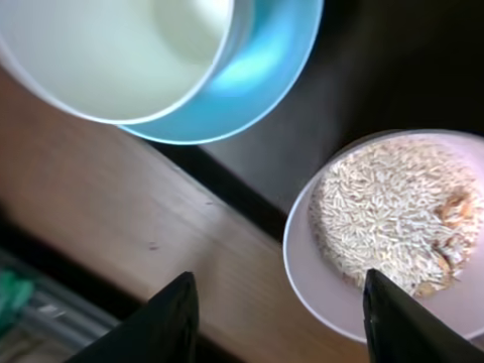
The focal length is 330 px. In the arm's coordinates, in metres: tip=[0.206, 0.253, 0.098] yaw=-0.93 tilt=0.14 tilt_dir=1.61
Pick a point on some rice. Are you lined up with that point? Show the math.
Rice: pixel (396, 210)
Where the gripper would land: (296, 176)
Error right in the image ≈ 0.059 m
Error up in the image ≈ -0.016 m
Image right, in the arm's axes = (cos(yaw), sin(yaw)) = (cos(-0.93), sin(-0.93)) = (0.598, -0.802)
Image up, in the arm's axes = (-sin(yaw), cos(yaw)) = (0.802, 0.598)
Move = error right * image right + error up * image up = 0.059 * (0.598, -0.802) + (-0.016) * (0.802, 0.598) = (0.022, -0.057) m
New position = tip + move = (0.206, 0.253) + (0.022, -0.057) = (0.228, 0.196) m
Distance to move = sqrt(0.022^2 + (-0.057)^2) = 0.061 m
Lined up (within 0.02 m)? 0.061 >= 0.02, so no
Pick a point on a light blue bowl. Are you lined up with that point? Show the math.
Light blue bowl: pixel (244, 92)
Where the gripper would land: (296, 176)
Error right in the image ≈ -0.026 m
Error up in the image ≈ 0.051 m
Image right, in the arm's axes = (cos(yaw), sin(yaw)) = (cos(-0.93), sin(-0.93)) = (0.598, -0.802)
Image up, in the arm's axes = (-sin(yaw), cos(yaw)) = (0.802, 0.598)
Move = error right * image right + error up * image up = -0.026 * (0.598, -0.802) + 0.051 * (0.802, 0.598) = (0.025, 0.051) m
New position = tip + move = (0.206, 0.253) + (0.025, 0.051) = (0.231, 0.304) m
Distance to move = sqrt(0.025^2 + 0.051^2) = 0.057 m
Lined up (within 0.02 m)? 0.057 >= 0.02, so no
